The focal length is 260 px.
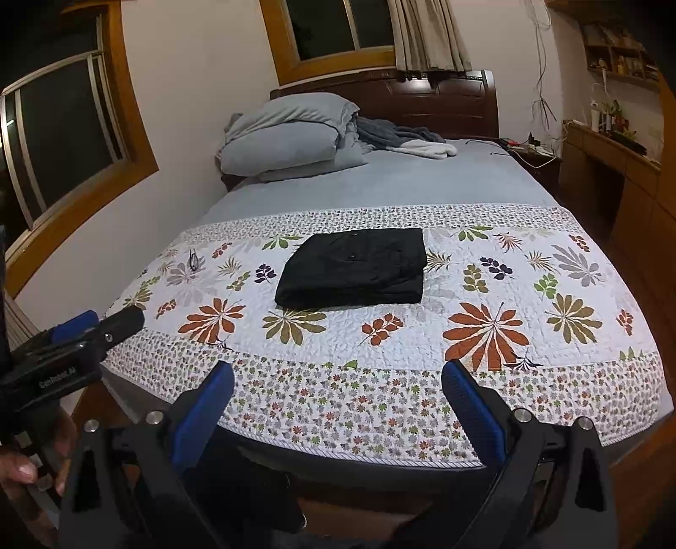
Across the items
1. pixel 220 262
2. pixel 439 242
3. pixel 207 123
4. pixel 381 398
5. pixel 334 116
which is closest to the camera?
pixel 381 398

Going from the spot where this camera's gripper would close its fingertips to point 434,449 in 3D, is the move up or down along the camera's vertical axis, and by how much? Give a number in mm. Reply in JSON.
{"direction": "down", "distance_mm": 201}

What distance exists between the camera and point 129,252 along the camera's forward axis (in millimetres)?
1239

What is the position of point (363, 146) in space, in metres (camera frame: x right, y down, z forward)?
(0.157, -0.871, 1.431)

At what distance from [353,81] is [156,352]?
2.152 metres

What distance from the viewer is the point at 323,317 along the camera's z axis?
0.550m

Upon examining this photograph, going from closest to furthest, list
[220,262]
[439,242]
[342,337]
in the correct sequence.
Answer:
[342,337] → [439,242] → [220,262]

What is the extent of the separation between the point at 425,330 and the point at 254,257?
57.0 cm

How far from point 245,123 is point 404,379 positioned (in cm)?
150.5

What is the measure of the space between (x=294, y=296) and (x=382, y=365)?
0.248 meters

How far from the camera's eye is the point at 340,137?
1193 mm

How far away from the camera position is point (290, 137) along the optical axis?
117.8cm

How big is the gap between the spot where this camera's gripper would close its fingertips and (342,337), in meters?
0.373

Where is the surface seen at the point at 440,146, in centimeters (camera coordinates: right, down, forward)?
(58.1, -80.0, 123.2)

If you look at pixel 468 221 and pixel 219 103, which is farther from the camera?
pixel 219 103

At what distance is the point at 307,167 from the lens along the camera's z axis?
129.7 centimetres

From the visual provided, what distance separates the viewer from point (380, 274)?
20.74 inches

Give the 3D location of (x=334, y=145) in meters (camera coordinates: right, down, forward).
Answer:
(-0.017, -0.722, 1.176)

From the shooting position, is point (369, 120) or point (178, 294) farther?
point (369, 120)

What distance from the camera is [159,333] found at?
0.568 metres

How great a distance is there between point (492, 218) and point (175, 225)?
1946 millimetres

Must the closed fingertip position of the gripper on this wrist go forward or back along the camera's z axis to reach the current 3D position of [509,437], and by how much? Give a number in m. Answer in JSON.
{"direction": "back", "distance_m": 0.067}

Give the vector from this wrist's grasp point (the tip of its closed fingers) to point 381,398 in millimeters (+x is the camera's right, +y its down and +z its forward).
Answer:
(69, 140, 257)

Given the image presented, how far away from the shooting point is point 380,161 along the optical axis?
4.294 feet

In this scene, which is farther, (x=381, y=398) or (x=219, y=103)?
(x=219, y=103)

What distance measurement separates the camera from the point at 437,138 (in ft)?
4.319

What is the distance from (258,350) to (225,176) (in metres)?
2.075
